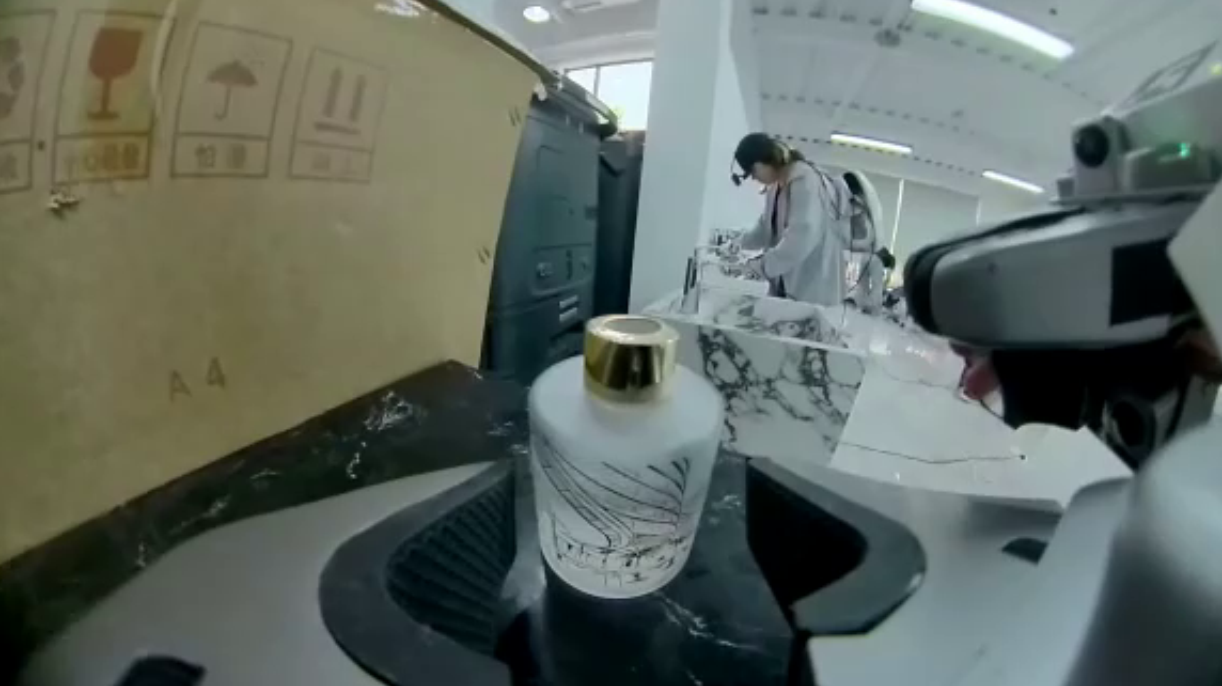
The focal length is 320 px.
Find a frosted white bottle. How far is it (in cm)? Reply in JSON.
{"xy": [622, 422], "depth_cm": 8.7}
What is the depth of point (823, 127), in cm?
385.1
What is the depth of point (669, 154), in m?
1.068
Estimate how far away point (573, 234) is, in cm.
93.5
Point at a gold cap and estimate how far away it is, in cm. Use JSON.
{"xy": [629, 349], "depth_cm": 8.9}
